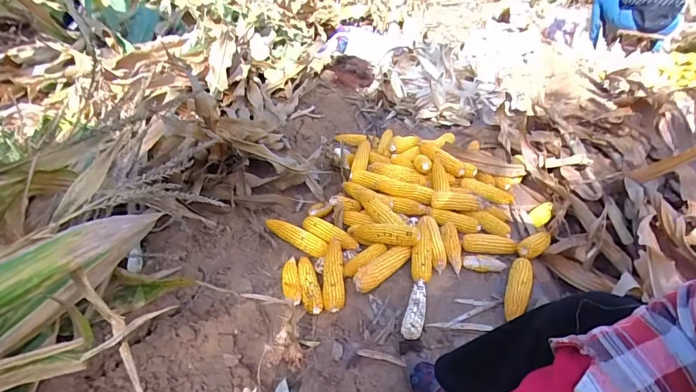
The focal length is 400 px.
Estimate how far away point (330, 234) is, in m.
1.138
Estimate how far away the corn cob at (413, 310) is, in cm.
95.8
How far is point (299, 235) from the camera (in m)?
1.121
